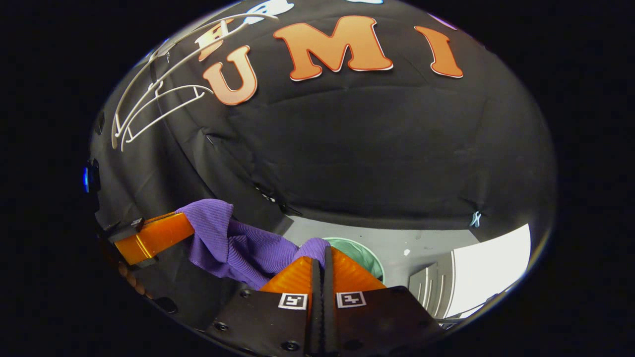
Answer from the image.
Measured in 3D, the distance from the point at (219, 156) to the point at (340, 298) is 102 cm.
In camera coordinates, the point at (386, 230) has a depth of 111 cm.
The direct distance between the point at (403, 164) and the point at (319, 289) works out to 75 cm.
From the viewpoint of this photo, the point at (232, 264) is 12 cm away.
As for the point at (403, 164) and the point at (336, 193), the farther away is the point at (336, 193).
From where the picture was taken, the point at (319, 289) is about 8 cm away.
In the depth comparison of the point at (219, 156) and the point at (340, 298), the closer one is the point at (340, 298).
